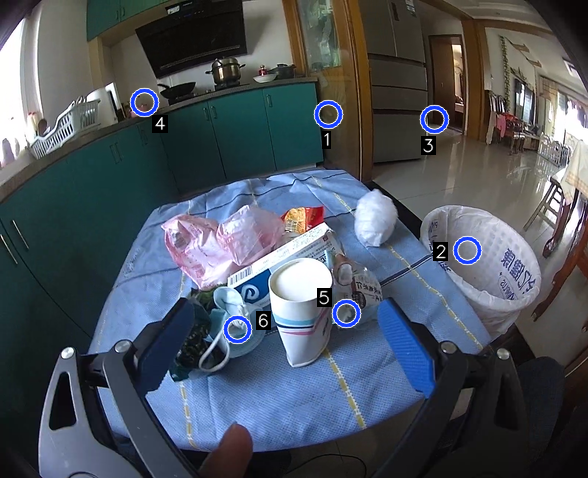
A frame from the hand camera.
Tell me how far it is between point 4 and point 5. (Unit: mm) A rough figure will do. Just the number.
2401
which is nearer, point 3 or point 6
point 6
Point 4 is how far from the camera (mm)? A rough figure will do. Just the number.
1573
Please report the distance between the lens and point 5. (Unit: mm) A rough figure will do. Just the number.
189
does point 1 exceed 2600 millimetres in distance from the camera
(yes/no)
no
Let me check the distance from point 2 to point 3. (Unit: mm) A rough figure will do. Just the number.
4723
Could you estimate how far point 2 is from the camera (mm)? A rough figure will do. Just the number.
413
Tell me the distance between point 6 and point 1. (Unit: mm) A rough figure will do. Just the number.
1715
